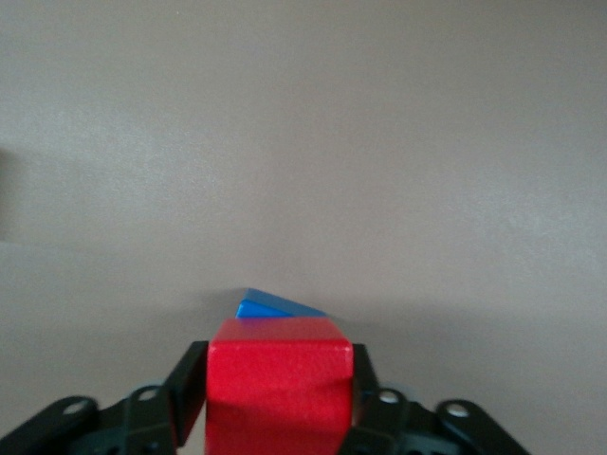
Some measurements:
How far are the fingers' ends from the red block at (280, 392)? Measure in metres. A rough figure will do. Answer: 0.03
